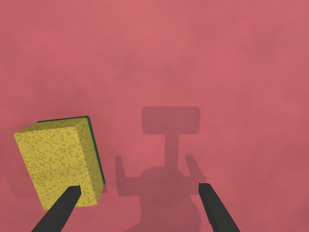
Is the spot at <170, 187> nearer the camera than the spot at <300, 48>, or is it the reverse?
the spot at <300, 48>

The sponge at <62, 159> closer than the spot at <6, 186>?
yes

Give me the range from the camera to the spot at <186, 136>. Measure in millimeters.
~202 millimeters

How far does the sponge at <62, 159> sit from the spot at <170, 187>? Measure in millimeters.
~137 millimeters

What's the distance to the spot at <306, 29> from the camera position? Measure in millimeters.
~166 millimeters

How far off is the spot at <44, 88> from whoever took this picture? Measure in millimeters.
~184 millimeters

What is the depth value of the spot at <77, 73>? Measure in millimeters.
~180 millimeters

